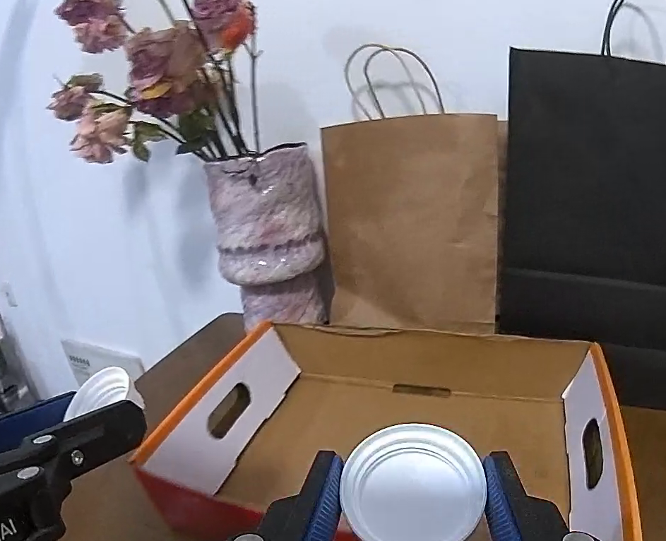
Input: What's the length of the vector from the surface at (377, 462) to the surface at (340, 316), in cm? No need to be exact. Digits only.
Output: 42
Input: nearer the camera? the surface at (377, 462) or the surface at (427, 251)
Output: surface at (377, 462)
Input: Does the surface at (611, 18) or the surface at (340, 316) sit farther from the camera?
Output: surface at (340, 316)
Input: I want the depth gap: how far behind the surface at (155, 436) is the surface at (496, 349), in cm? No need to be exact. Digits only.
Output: 7
